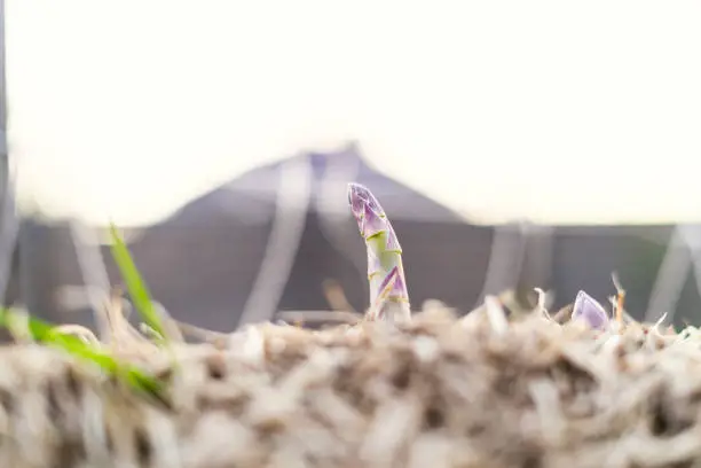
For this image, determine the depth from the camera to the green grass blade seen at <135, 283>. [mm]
~356 mm
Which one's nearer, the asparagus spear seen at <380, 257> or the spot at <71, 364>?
the spot at <71, 364>
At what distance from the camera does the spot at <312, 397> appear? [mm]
~313 mm
